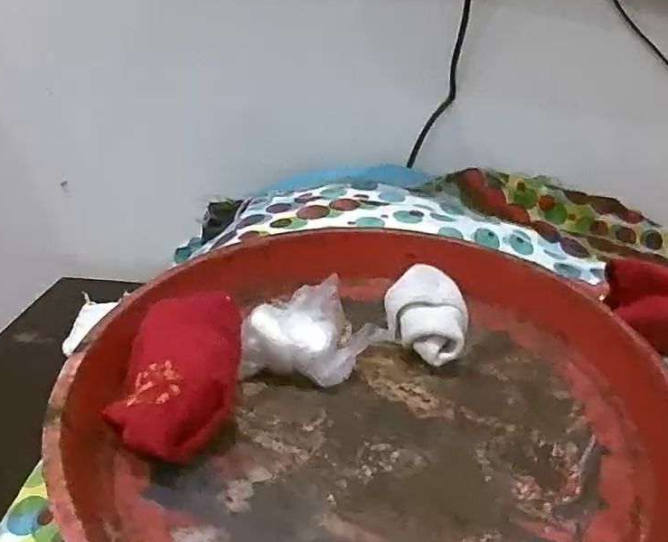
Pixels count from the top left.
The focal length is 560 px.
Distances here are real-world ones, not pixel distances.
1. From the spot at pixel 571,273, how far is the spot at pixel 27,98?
67 cm.
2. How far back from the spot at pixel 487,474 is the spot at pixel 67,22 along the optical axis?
33 cm.
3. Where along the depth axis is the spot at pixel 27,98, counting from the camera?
63 cm.
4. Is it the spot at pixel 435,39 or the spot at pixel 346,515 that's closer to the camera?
The spot at pixel 346,515.
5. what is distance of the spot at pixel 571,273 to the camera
44 cm.
